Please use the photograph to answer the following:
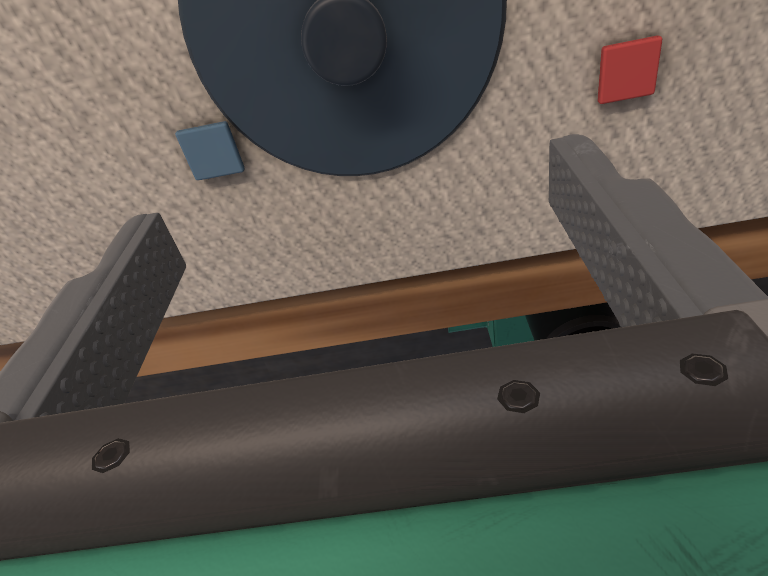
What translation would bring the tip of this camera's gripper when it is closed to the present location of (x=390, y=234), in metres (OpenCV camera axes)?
(0.013, -0.018, 0.257)

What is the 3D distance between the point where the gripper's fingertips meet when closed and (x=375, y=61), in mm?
177

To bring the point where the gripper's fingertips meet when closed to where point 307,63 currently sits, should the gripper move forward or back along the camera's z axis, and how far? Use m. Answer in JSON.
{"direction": "forward", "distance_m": 0.170}

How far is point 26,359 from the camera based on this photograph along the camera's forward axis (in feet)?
0.340

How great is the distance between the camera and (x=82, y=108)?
1.106ft

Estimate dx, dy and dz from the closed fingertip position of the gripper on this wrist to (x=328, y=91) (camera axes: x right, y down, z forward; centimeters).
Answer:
(-2.7, -10.2, 18.1)

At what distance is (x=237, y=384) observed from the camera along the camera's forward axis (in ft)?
5.439

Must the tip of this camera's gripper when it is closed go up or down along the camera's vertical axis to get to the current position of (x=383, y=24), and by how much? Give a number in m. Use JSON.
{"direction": "up", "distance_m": 0.121}

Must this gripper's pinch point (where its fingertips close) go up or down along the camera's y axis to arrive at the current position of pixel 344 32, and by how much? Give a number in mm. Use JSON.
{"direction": "up", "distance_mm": 116}

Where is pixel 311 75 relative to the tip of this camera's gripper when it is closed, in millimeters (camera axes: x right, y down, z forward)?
(-37, -110, 175)

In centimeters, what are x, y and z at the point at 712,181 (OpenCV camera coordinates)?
(24.8, -8.0, 38.9)

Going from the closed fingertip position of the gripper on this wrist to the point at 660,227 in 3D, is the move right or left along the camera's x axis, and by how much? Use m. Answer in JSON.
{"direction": "right", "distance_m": 0.062}

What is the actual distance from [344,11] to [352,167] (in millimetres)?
109

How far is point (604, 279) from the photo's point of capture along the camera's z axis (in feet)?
0.375

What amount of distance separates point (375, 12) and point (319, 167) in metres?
0.114

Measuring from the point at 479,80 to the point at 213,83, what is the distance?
16.9 centimetres

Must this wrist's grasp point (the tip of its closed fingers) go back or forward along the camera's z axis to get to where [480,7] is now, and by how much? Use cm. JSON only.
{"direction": "forward", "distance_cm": 15.4}

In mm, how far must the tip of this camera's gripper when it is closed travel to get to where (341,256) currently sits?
269

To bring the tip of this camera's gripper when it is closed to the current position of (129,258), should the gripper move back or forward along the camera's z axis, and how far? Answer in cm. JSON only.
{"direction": "back", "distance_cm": 2.0}

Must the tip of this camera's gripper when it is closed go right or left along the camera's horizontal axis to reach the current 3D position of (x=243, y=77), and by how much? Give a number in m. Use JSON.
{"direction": "left", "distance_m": 0.080}
